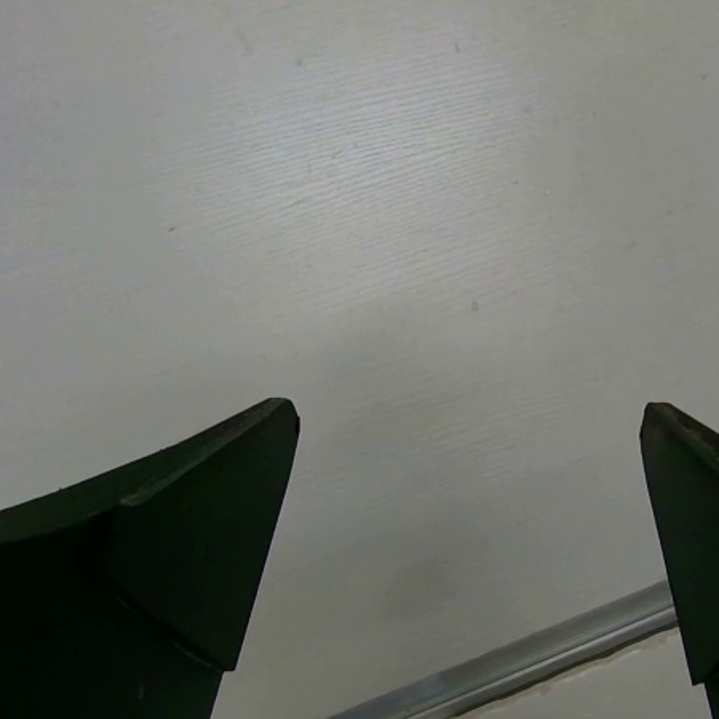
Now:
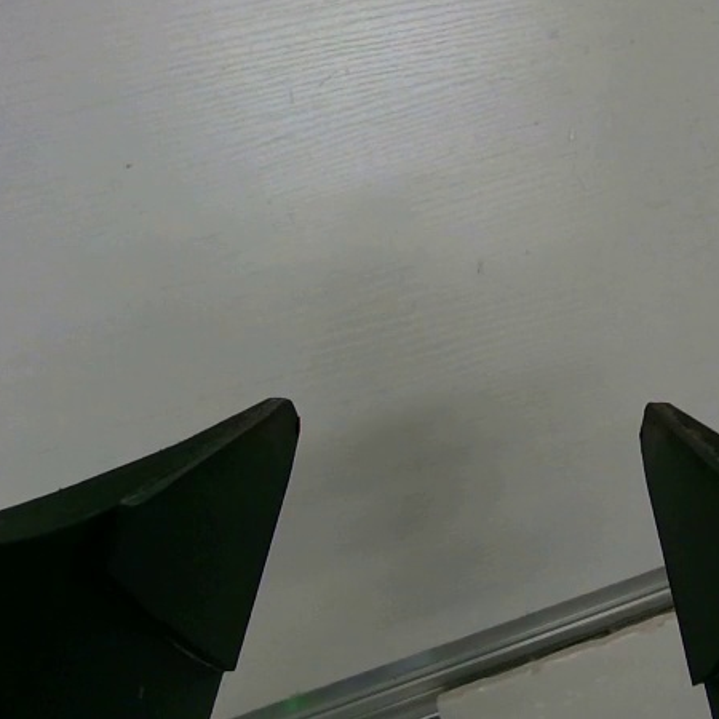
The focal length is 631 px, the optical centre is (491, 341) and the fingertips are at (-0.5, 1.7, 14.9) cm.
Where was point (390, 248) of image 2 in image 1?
[394, 292]
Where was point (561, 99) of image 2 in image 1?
[537, 162]
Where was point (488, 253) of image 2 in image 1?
[480, 293]
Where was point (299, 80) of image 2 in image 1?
[316, 154]
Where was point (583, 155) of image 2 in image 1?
[559, 207]
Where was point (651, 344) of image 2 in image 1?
[633, 369]
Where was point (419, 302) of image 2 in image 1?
[420, 338]
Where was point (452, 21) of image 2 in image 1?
[442, 102]
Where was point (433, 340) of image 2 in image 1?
[433, 371]
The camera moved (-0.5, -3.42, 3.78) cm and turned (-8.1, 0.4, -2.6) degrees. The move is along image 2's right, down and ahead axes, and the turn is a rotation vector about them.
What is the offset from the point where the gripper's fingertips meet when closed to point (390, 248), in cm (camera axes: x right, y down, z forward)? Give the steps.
Match in image 1: (394, 292)
Lens distortion: small
Without the rotation = (394, 292) rotated by (8.1, -0.4, 2.6) degrees = (392, 196)
Parallax in y = 196 - 248 = -52 px
Pixels from centre = 196 - 341 = -145 px
Depth = (focal length * move down - pixels from centre * move ahead) / parallax = (631 * (-3.42) - (-145) * 3.78) / (-52) = (-2158.02 - (-548.1)) / (-52) = -1609.92 / (-52) = 31.0 cm
Right of the camera = (x - centre x) * depth / focal length = (390 - 491) * 31.0 / 631 = -5.0 cm
Down from the camera = (y - centre y) * depth / focal length = (248 - 341) * 31.0 / 631 = -4.6 cm
From the fingertips = (right, down, depth) - fingertips = (-5.0, -4.6, 31.0) - (-0.5, 1.7, 14.9) = (-4.5, -6.3, 16.1) cm
Between the fingers? no
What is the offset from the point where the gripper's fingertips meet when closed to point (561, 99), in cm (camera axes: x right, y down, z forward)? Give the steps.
Match in image 1: (537, 162)
Lens distortion: small
Without the rotation = (537, 162) rotated by (8.1, -0.4, 2.6) degrees = (545, 63)
Parallax in y = 63 - 99 = -36 px
Pixels from centre = 63 - 341 = -278 px
Depth = (focal length * move down - pixels from centre * move ahead) / parallax = (631 * (-3.42) - (-278) * 3.78) / (-36) = (-2158.02 - (-1050.84)) / (-36) = -1107.18 / (-36) = 30.8 cm
Right of the camera = (x - centre x) * depth / focal length = (561 - 491) * 30.8 / 631 = 3.4 cm
Down from the camera = (y - centre y) * depth / focal length = (99 - 341) * 30.8 / 631 = -11.8 cm
From the fingertips = (right, down, depth) - fingertips = (3.4, -11.8, 30.8) - (-0.5, 1.7, 14.9) = (3.9, -13.5, 15.9) cm
Between the fingers? no
